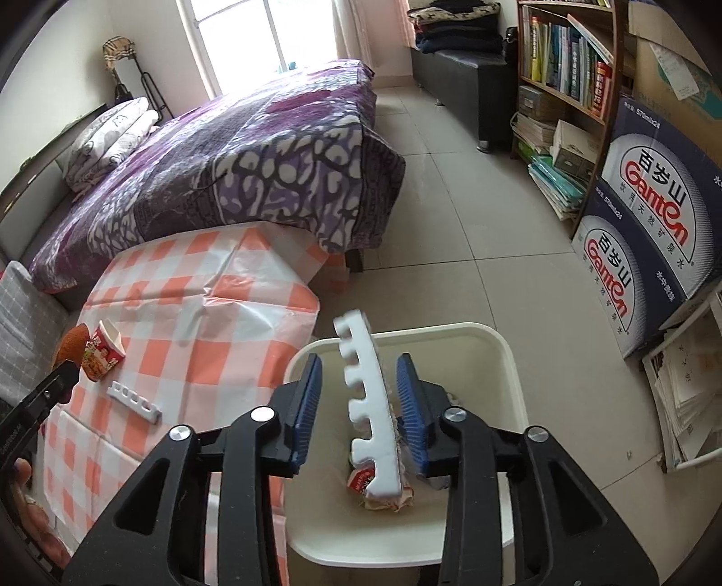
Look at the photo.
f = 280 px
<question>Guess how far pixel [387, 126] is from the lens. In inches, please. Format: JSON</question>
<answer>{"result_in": 48.4}</answer>
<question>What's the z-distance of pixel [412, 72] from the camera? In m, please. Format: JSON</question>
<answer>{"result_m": 1.718}</answer>
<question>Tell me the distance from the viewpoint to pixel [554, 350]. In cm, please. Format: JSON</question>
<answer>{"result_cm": 47.1}</answer>
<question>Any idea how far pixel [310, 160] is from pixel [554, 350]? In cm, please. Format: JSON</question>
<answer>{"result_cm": 59.5}</answer>
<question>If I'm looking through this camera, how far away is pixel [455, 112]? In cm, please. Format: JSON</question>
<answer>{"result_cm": 106.7}</answer>
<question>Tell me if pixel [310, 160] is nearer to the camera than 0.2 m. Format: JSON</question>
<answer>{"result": false}</answer>
